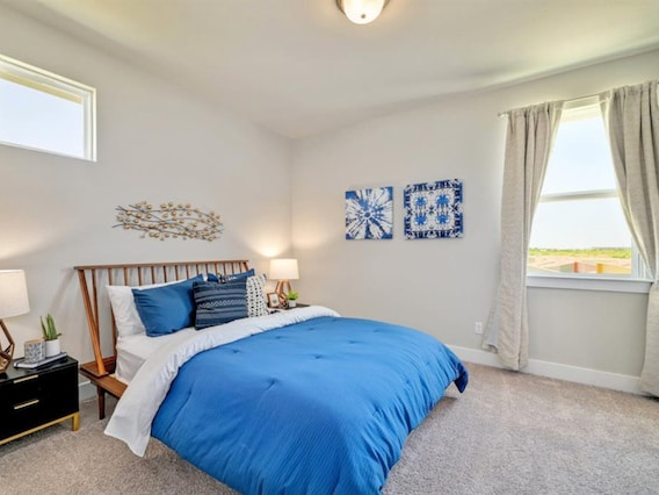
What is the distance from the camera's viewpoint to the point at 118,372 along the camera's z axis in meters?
2.38

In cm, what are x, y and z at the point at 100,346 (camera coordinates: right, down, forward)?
(-187, 81, 267)

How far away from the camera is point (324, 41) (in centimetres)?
259

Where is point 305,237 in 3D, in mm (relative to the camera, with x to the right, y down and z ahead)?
(-345, -141, 4728)

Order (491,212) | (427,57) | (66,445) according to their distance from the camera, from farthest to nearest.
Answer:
(491,212) > (427,57) > (66,445)

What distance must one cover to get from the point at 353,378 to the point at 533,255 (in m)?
2.53

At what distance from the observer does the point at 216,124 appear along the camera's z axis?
12.2 ft

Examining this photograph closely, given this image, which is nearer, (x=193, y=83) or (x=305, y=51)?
(x=305, y=51)

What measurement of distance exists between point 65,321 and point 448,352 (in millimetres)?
2924

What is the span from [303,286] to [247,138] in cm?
209

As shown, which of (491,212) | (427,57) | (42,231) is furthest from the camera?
(491,212)

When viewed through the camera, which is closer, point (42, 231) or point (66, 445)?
point (66, 445)

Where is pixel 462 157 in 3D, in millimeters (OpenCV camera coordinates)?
(1386, -945, 3586)

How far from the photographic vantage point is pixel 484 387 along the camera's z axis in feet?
9.60

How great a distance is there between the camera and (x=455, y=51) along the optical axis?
2761mm

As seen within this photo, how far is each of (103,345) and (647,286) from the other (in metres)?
4.48

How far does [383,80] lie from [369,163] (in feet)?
3.63

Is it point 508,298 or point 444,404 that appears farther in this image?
point 508,298

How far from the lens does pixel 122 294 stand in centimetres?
259

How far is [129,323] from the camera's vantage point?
2545 millimetres

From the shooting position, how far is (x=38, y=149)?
2.40 m

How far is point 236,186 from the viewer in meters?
3.99

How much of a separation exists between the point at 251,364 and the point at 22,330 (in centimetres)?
182
